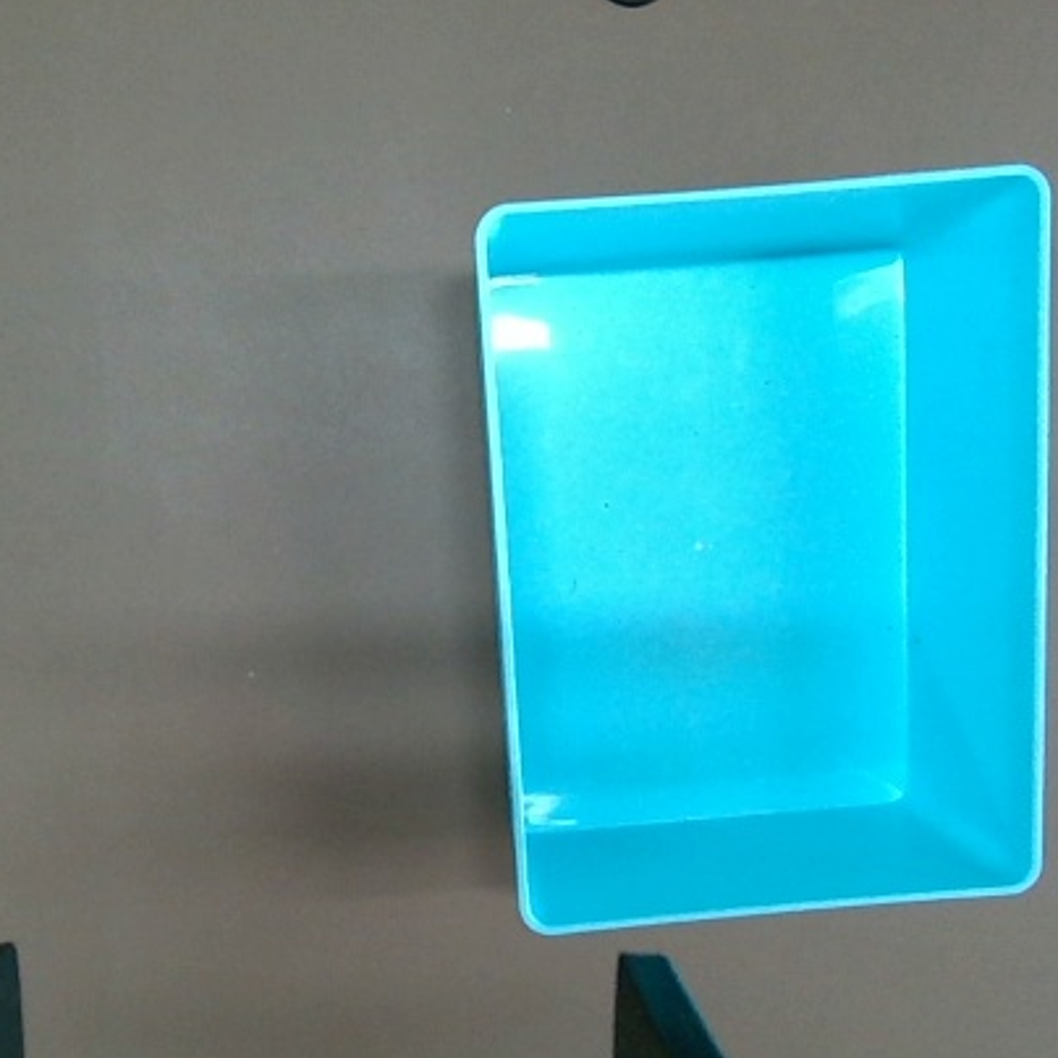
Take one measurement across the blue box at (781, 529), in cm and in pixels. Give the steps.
Actual size ≈ 32.4 cm
Endpoints: (760, 190), (806, 906)
Apparent size = √((806 − 760)² + (906 − 190)²) = 717 px
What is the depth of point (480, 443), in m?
0.530
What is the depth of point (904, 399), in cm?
53.1
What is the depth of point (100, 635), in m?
0.542
